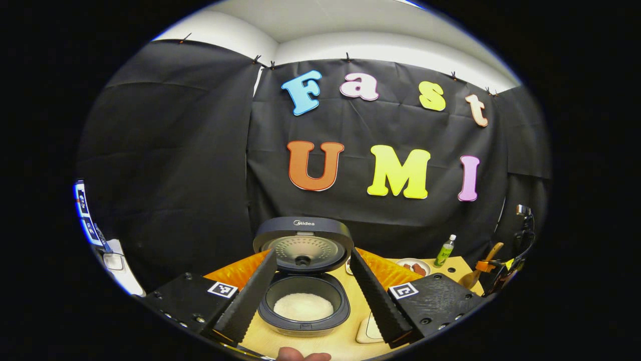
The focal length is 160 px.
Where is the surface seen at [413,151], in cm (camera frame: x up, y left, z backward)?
(18.1, -49.1, -71.8)

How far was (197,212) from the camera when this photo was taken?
1.998 ft

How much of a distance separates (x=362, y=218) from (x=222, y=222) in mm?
766

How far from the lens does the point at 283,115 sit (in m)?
0.873

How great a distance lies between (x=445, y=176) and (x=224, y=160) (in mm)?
1191

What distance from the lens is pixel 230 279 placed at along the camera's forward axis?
0.249 ft

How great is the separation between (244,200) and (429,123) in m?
1.178

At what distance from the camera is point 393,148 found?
75.2cm

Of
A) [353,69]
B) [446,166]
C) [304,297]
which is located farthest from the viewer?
[353,69]

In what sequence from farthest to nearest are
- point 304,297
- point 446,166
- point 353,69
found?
point 353,69 > point 446,166 > point 304,297

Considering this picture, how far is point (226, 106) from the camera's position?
0.677m

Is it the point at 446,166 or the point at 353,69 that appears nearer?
the point at 446,166

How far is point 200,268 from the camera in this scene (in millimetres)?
570

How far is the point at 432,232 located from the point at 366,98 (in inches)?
36.55

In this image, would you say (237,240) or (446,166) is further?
(237,240)

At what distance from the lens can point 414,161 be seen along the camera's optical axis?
72.2 cm

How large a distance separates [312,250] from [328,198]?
51.2 cm

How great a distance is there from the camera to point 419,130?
69.5cm

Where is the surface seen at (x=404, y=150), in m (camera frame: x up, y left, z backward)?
(0.187, -0.443, -0.735)

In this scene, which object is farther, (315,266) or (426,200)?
(426,200)

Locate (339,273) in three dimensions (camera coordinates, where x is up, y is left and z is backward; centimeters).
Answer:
(-42.2, -7.9, -55.1)

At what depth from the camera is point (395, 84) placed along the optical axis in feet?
2.254

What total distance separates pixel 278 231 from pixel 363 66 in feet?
3.543
